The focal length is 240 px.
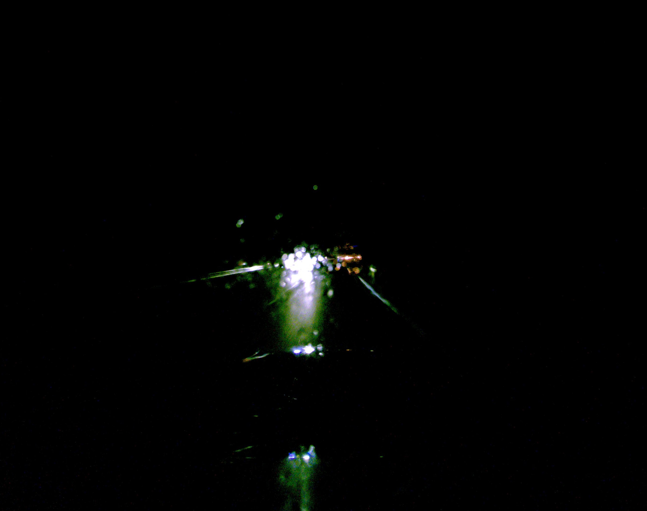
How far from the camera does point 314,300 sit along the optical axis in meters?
8.51

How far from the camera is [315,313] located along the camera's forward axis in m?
6.69

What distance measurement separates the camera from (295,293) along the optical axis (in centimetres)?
997

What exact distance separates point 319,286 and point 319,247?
5949 centimetres

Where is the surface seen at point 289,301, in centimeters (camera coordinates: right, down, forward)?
(-131, 159, 830)

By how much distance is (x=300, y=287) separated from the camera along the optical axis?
12041mm

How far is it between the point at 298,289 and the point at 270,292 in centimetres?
124

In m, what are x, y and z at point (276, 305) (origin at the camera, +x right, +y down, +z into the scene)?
(-1.61, 1.60, 7.57)

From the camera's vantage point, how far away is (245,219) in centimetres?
1694

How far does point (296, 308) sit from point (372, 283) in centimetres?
570

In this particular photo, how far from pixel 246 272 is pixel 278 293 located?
799cm

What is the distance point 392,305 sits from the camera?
727 centimetres

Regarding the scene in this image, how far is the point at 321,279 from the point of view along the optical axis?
1602cm

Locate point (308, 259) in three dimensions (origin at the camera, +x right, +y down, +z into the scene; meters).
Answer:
(-2.14, 0.56, 26.33)

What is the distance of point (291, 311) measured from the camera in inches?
266

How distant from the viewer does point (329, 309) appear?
6988 millimetres
